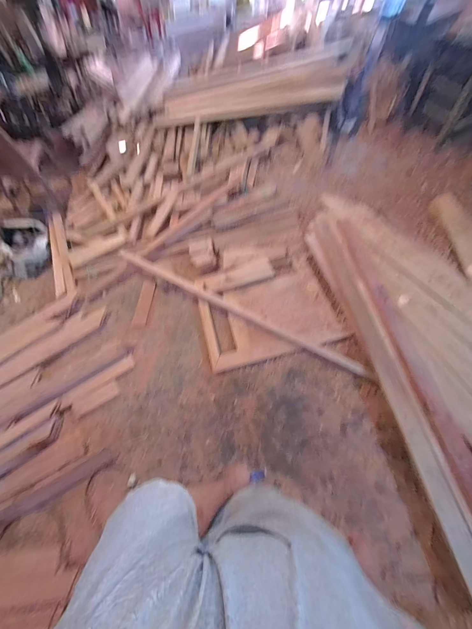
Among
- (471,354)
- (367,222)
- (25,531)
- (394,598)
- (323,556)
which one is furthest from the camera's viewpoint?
(367,222)

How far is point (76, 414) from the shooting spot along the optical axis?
4.804 feet

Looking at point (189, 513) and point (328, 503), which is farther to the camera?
point (328, 503)

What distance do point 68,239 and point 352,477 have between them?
2.770 m

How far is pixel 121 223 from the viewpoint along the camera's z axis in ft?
7.515

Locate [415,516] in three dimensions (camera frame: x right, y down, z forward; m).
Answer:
(0.850, 0.956, 1.147)

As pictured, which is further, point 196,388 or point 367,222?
point 367,222

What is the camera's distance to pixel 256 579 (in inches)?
8.15

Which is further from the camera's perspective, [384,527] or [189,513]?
[384,527]

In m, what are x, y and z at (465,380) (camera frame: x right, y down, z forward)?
(1.262, 0.365, 1.333)

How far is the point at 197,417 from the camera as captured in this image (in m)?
1.428

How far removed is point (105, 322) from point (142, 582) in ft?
5.986

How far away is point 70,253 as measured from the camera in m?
2.121

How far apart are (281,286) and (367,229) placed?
0.863 m

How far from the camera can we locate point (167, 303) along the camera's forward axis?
72.03 inches

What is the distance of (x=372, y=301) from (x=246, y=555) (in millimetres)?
1635

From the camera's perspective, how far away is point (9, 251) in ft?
6.849

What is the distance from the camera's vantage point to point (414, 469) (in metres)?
1.206

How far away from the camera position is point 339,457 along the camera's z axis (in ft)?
4.253

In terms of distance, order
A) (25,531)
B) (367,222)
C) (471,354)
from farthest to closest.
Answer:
(367,222) > (471,354) > (25,531)

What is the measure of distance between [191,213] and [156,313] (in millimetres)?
1001

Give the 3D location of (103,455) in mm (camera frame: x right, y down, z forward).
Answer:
(-745, 797, 1367)

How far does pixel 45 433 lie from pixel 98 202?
6.826 ft
